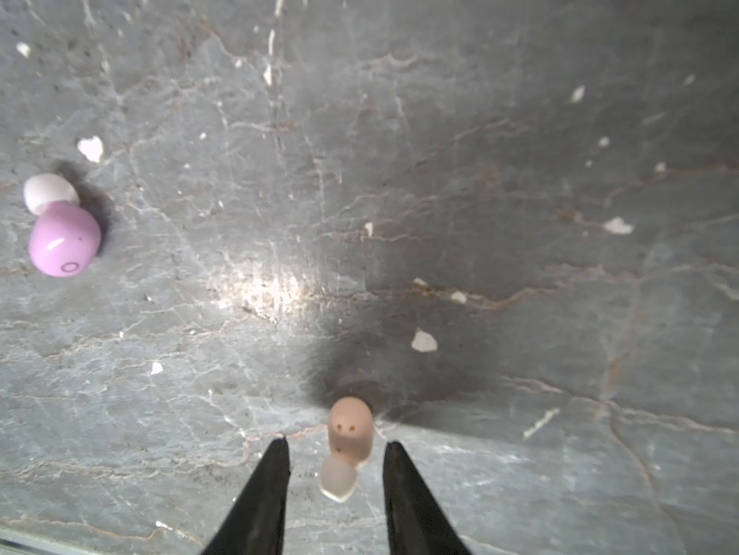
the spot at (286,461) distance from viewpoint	92 millimetres
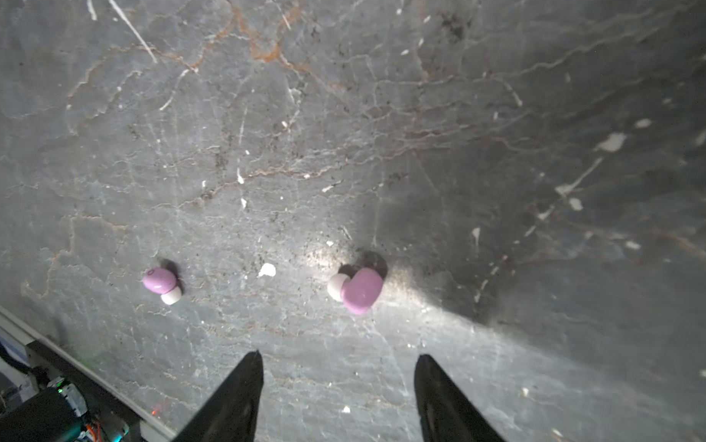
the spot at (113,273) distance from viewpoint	208 millimetres
